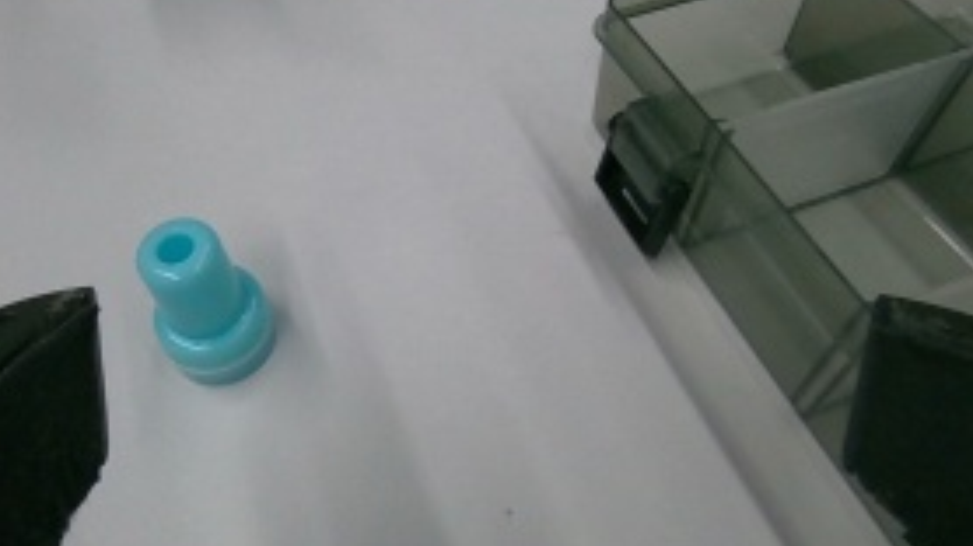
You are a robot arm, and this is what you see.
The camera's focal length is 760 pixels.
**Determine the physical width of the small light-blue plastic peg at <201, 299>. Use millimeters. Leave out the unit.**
24

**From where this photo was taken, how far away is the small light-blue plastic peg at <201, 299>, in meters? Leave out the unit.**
0.158

